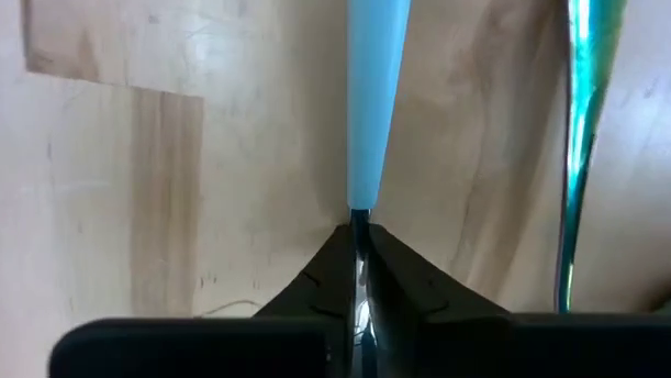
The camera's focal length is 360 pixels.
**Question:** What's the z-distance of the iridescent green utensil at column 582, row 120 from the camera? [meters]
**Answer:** about 0.104 m

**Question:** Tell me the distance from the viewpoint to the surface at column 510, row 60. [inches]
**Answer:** about 4.1 in

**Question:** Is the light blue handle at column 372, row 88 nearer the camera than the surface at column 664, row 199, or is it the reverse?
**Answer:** the light blue handle at column 372, row 88

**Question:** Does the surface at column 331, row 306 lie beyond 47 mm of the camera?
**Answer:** yes

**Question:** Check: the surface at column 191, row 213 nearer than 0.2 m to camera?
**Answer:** yes

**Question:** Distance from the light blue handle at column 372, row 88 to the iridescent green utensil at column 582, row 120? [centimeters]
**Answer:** about 6.2 cm

